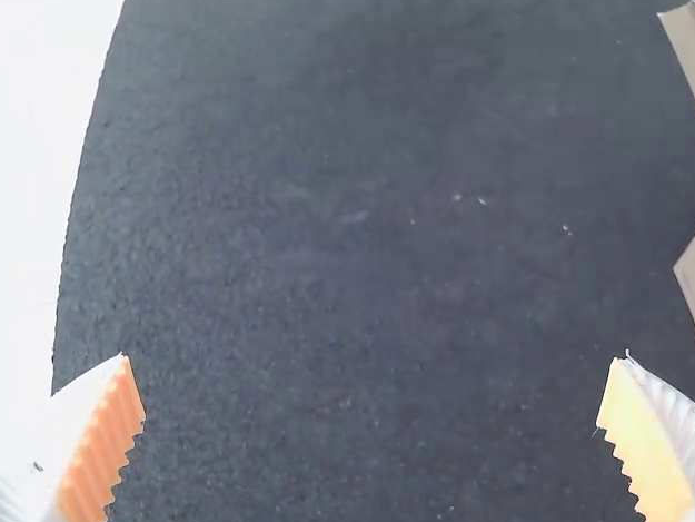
Q1. the surface at x=508, y=286 further than 800 mm from cam
(Y/N)
A1. N

Q2. Which is farther from the spot the photo was taken from, the surface at x=91, y=145 or the surface at x=20, y=402? Tell me briefly.
A2. Probably the surface at x=91, y=145.

Q3. Guess how far the surface at x=602, y=275 is from the lens. Answer in a sentence.
A3. It's roughly 372 mm from the lens.

Q4. So how much further back is the surface at x=361, y=63 than the surface at x=37, y=296, then? Tell me briefly.
A4. Something like 80 mm.

